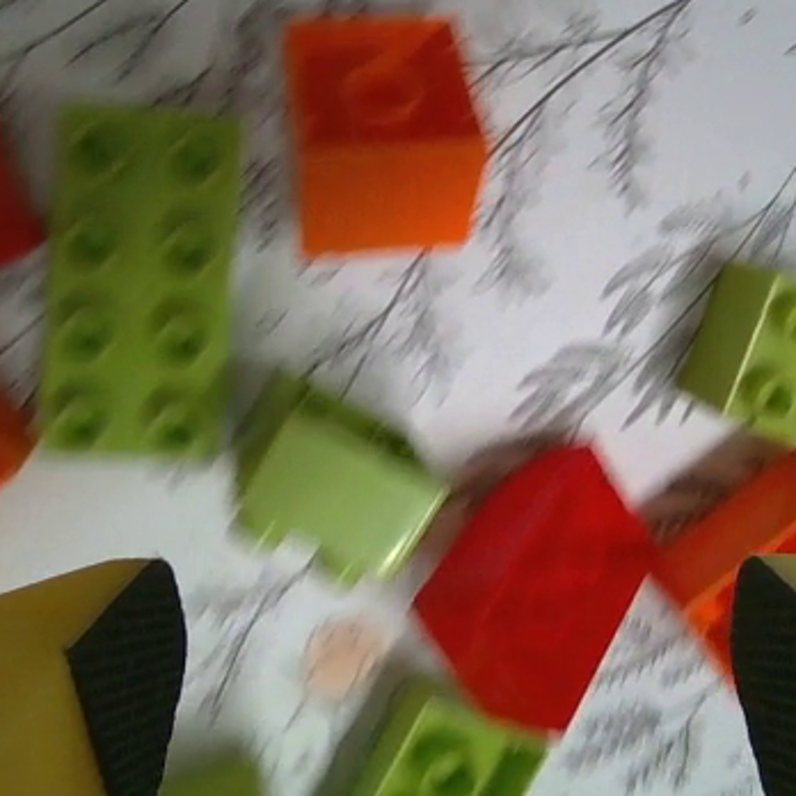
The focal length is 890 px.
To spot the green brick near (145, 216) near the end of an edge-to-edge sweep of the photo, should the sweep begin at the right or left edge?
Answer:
right
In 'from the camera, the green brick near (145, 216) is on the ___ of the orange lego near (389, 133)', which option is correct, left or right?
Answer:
left
